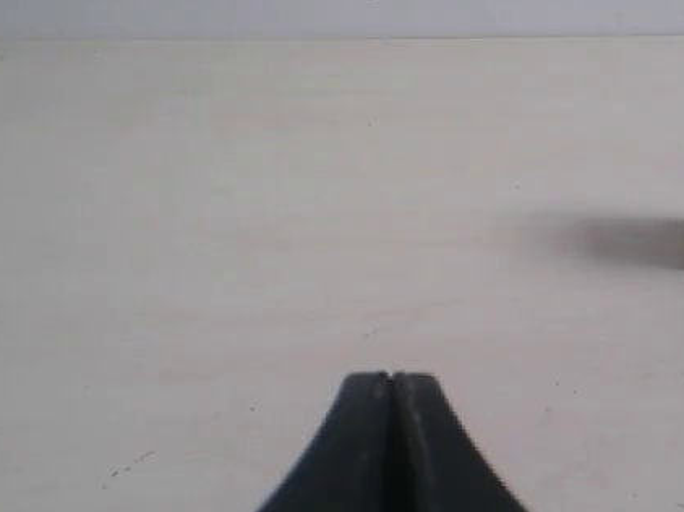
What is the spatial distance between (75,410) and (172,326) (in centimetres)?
6.0

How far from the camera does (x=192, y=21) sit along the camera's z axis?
0.658m

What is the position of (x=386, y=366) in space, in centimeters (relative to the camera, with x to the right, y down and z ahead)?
(2.0, 5.1, 36.5)

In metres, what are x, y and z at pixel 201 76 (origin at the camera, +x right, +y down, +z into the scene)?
(-0.107, -0.137, 0.613)

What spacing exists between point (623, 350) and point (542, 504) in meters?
0.095

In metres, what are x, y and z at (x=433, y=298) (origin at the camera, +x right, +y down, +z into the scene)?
(0.046, 0.022, 0.400)

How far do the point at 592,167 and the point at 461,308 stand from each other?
0.160 m

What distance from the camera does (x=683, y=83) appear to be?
1.878 feet

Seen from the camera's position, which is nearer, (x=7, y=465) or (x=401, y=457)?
(x=401, y=457)

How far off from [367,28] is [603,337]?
0.374m

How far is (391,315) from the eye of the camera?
1.287ft

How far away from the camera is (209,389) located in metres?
0.361

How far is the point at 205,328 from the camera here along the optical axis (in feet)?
1.286

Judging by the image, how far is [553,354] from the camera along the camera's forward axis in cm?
36.6

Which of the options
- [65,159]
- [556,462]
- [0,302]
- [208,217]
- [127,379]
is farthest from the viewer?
[65,159]

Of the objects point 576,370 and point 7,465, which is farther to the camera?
point 576,370

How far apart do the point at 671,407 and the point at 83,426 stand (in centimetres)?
24.9

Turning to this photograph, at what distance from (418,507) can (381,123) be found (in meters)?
0.478

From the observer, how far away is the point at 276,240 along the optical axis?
0.444 meters

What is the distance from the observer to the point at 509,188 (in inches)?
18.73

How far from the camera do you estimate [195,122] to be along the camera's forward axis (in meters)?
0.558

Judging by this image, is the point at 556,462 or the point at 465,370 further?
the point at 465,370

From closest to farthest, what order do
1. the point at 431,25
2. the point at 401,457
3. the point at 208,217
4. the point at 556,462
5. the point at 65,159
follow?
the point at 401,457
the point at 556,462
the point at 208,217
the point at 65,159
the point at 431,25
